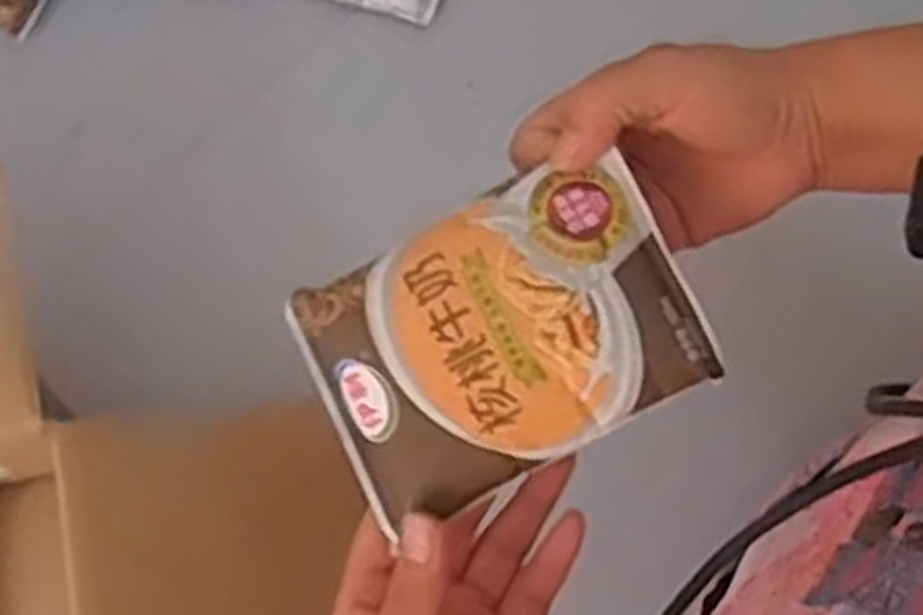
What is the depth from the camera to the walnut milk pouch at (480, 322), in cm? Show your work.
Edges: (331, 422), (668, 247)
Actual size across the line of sight ≈ 13.1 cm
Apparent size = √((668 - 331)² + (422 - 247)²) = 380 px
Focal length ≈ 1230 px
Distance from the camera = focal length × actual size / apparent size = 1230 × 13.1 / 380 = 42.4 cm
